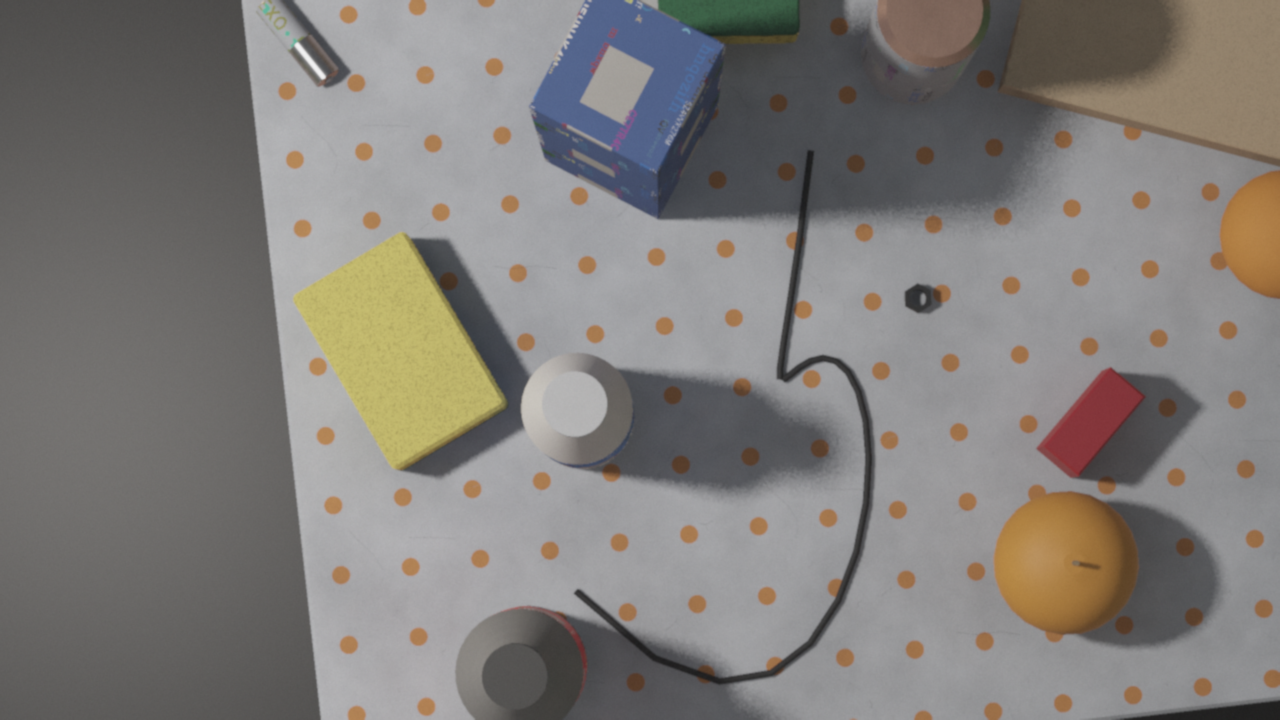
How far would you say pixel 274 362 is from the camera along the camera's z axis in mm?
2472

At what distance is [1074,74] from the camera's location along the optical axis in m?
1.623

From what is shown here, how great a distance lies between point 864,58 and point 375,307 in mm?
273

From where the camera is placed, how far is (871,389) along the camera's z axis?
1.638 meters

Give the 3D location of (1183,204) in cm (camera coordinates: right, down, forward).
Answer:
(27.4, -7.8, 164.3)

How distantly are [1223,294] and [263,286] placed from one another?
1.018 metres

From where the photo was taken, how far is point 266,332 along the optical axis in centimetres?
247.4

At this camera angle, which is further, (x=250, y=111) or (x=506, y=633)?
(x=250, y=111)

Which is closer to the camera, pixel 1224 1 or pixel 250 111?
pixel 1224 1

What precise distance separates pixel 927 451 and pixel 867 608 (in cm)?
8.4

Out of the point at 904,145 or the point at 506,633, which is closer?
the point at 506,633

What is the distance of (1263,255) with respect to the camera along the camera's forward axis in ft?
5.206

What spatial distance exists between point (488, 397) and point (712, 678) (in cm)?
18.0

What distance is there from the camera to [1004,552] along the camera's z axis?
1586mm

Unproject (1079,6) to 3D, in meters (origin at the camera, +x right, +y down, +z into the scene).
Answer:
(0.219, -0.176, 1.625)

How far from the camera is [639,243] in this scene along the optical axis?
1.644 meters

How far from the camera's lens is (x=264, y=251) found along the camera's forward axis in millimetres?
2477
